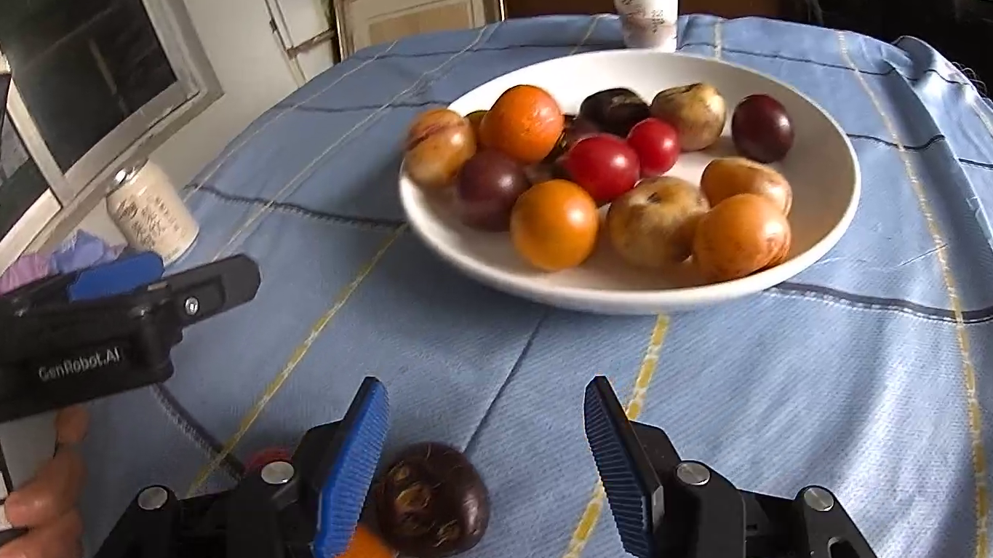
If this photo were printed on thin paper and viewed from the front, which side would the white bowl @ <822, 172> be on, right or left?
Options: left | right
right

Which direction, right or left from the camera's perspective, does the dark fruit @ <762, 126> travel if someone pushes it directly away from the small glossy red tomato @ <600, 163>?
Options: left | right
right

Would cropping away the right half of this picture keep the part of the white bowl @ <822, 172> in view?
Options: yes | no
no

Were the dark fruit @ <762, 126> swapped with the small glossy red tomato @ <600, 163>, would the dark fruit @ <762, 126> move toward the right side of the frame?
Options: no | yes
no

